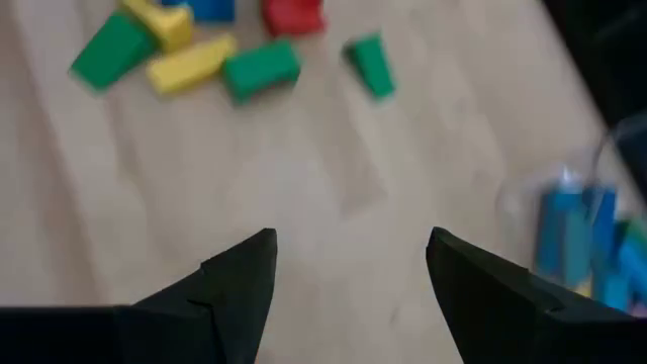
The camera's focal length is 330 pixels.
Query: Dragging the yellow block at (176, 71) to the left in the image: away from the centre or toward the centre?
Result: away from the centre
Query: Printed on a clear overhead transparency and flipped over, which side of the blue block at (560, 201) would the small green block at (365, 50) show up on, right or left?
Result: right
Query: To grab the small green block at (365, 50) from the side while staying clear of the blue block at (560, 201), approach from its right or left side, camera's view?
Result: left
